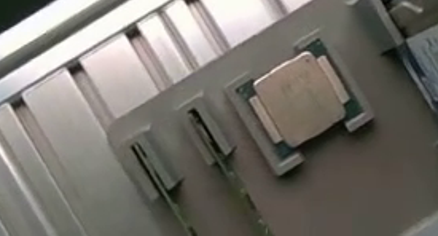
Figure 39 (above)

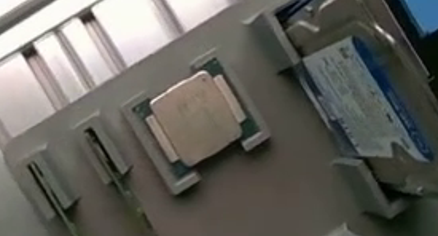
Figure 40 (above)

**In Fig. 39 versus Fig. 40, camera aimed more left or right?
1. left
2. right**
1.

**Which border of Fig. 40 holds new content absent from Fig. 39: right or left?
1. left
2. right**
2.

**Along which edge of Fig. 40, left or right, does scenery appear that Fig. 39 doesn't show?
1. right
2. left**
1.

